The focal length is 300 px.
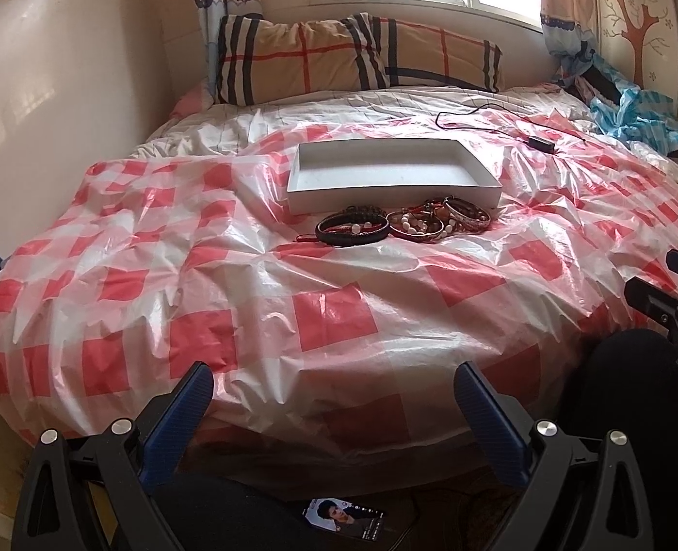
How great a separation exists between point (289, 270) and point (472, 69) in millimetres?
1257

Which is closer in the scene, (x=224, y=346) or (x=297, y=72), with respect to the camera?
(x=224, y=346)

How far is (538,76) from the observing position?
101.9 cm

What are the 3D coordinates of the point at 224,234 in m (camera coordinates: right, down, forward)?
(-0.131, -0.048, 0.323)

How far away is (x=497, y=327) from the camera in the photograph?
19.6 cm

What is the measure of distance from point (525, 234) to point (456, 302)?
15.7 centimetres

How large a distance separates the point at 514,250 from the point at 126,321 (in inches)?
15.22

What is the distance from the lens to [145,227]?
1.213 feet

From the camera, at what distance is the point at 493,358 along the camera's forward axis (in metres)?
0.187

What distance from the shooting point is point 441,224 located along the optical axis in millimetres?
332

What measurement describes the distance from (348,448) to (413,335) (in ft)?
0.350

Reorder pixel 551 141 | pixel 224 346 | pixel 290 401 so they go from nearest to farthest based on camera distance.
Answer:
1. pixel 290 401
2. pixel 224 346
3. pixel 551 141

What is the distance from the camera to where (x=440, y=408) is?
19.4 centimetres

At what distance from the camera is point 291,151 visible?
0.574m

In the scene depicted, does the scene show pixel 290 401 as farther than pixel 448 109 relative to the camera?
No

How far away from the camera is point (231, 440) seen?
0.624 ft

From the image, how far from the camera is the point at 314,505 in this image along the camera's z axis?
0.453 m

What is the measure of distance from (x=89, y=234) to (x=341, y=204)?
1.268 ft

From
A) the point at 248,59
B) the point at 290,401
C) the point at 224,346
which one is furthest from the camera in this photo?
the point at 248,59

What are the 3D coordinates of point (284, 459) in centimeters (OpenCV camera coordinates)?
(-4.5, 15.6, 21.6)

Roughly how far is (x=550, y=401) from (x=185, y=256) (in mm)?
406

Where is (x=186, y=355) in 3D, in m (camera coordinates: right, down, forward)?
(-0.118, 0.062, 0.205)

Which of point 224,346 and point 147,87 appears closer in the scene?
point 224,346
